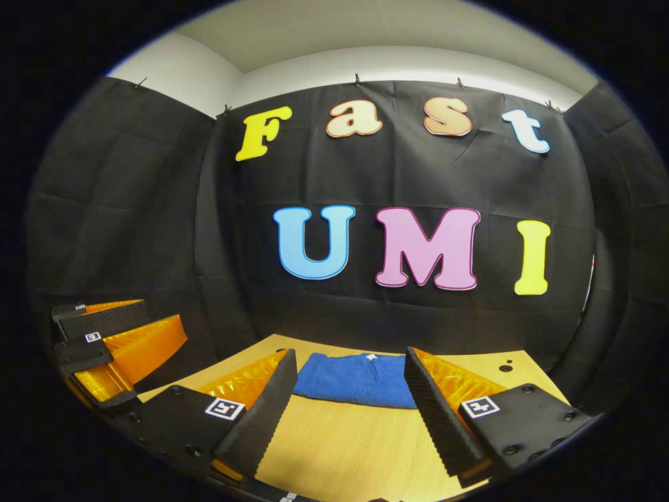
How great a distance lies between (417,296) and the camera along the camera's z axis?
0.719 m

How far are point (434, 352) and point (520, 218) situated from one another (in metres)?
0.661

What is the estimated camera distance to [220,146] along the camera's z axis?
885mm

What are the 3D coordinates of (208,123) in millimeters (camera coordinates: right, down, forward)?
(-674, -769, 848)

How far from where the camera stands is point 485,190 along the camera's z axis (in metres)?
0.640

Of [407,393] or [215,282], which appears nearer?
[407,393]

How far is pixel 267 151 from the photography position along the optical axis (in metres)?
0.881

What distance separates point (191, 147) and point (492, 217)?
1354 mm

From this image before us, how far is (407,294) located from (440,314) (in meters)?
0.151

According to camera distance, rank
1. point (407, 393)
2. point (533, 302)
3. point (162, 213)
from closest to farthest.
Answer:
point (407, 393) → point (533, 302) → point (162, 213)

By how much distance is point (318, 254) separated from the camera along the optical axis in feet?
2.702

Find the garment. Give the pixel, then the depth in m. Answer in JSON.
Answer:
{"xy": [356, 380], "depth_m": 0.545}

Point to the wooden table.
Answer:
(343, 453)

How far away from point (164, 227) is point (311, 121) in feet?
2.835

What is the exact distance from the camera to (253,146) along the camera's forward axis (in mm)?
886

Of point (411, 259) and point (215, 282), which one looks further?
point (215, 282)

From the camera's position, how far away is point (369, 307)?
777 millimetres

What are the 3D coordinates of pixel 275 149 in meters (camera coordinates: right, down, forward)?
(-0.265, -0.510, 0.870)

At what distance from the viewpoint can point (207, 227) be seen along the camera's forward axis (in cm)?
86.9
